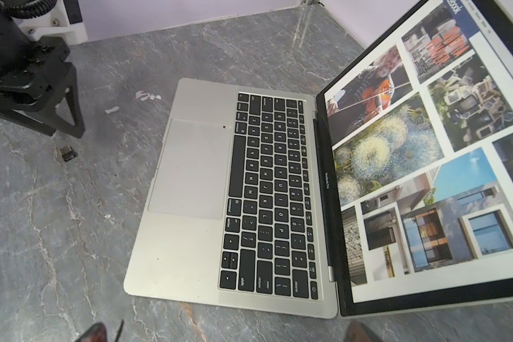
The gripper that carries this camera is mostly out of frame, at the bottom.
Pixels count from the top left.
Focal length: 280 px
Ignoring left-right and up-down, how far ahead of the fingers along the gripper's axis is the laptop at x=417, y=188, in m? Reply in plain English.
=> Measured along the approach axis, the fingertips are short of the laptop at x=417, y=188 by 0.159 m.
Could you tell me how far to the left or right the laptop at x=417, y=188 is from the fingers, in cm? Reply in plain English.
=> Relative to the jaws, the side-to-side position of the laptop at x=417, y=188 is 17.0 cm right.
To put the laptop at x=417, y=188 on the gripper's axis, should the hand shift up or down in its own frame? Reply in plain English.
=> To aim directly at the laptop at x=417, y=188, the end effector must shift, in its own frame, down.
